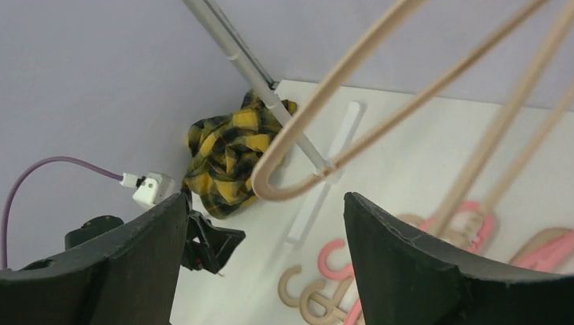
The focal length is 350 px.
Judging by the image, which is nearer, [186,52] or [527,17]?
[527,17]

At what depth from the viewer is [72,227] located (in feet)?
2.475

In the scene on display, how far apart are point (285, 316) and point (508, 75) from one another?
0.587 meters

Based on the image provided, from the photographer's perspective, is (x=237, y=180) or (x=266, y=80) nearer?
(x=237, y=180)

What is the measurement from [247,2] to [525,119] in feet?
2.026

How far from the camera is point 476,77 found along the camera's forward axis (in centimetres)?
64.8

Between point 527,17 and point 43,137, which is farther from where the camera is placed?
point 43,137

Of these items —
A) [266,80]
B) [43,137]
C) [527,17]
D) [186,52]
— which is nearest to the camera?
[527,17]

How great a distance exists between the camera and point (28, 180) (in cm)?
66.9

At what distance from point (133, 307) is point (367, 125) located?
747 mm

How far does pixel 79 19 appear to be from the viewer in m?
0.664

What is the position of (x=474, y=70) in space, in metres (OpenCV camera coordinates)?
(0.338, -0.166, 0.635)

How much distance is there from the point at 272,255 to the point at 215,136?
31.0 cm

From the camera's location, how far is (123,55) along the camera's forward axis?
74.5 cm

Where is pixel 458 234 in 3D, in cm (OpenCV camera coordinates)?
(28.1, 11.9, 58.2)

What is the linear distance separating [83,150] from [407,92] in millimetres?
731

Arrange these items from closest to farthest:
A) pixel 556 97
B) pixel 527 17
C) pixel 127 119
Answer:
pixel 527 17 → pixel 556 97 → pixel 127 119

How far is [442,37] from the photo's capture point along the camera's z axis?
0.610 m

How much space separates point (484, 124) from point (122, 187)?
800mm

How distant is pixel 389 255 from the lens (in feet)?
0.312

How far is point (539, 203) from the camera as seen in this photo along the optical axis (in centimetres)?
55.4

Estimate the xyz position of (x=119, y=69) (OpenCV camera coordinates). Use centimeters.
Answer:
(-37.6, -20.8, 74.7)

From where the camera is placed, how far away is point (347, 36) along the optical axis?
2.378 feet
